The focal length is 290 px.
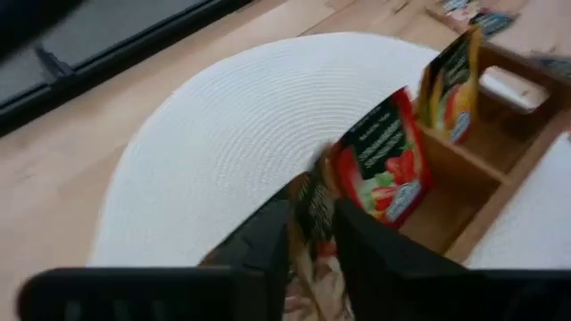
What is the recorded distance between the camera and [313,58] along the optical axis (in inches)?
11.63

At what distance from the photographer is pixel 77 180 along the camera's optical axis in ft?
0.782

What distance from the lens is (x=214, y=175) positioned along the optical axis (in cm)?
23.1

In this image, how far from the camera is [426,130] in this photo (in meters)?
0.180

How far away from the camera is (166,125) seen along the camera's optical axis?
262 millimetres

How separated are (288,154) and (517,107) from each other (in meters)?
0.171

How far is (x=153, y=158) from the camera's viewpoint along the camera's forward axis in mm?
244

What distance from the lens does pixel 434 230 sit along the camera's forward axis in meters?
0.191

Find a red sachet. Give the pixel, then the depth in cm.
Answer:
[379,160], 16.3 cm

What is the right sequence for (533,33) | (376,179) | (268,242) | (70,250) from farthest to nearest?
(533,33) → (70,250) → (376,179) → (268,242)

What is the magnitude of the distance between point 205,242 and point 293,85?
0.163m

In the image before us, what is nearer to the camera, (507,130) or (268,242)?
(268,242)

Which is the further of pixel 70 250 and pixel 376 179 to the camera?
pixel 70 250

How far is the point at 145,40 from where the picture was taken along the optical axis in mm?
312

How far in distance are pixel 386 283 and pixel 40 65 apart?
37.5 centimetres

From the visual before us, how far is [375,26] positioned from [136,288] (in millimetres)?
353

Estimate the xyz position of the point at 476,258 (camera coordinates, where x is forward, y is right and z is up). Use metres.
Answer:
(0.184, 0.122, -0.061)

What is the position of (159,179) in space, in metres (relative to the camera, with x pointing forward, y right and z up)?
(0.233, -0.104, -0.013)
